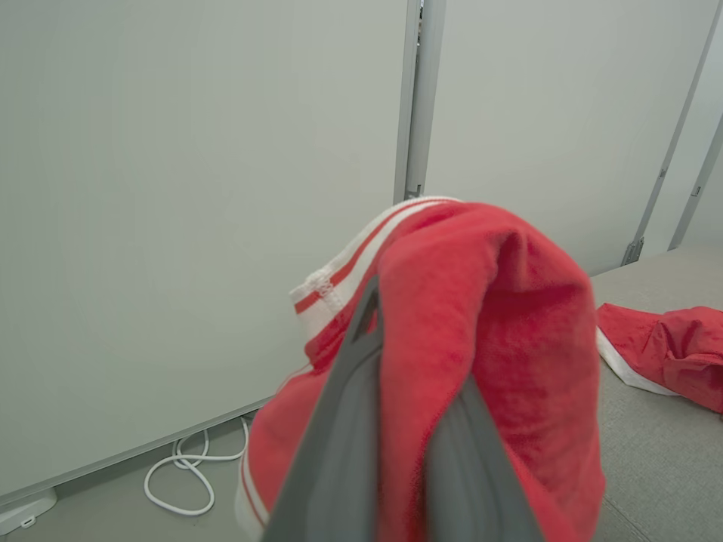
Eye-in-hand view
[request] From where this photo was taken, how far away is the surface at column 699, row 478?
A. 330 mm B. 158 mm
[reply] A
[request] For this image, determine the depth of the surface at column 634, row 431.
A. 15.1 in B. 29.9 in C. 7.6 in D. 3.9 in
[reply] A
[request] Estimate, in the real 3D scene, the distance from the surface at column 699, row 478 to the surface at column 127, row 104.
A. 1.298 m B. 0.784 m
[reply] B
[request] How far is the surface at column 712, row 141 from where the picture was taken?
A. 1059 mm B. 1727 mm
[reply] A
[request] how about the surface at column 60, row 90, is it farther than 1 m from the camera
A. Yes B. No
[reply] B
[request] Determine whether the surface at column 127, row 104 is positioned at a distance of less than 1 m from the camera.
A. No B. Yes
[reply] B
